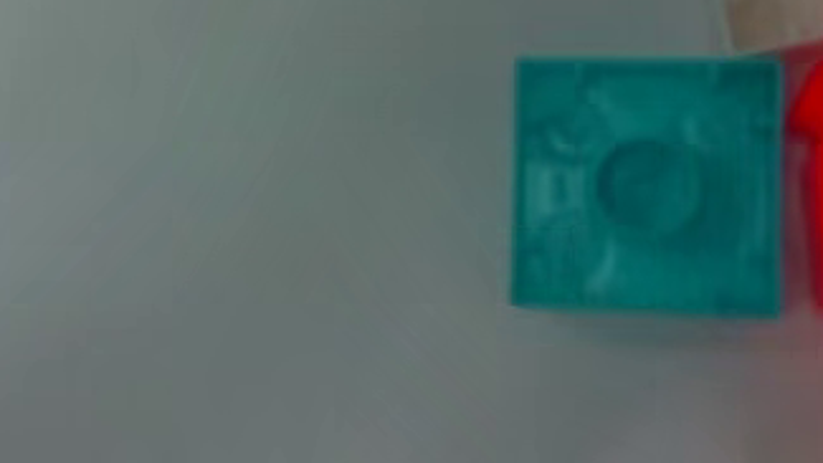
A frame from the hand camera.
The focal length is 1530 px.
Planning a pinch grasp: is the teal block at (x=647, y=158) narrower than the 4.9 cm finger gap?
yes
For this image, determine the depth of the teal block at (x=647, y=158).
7.6 in
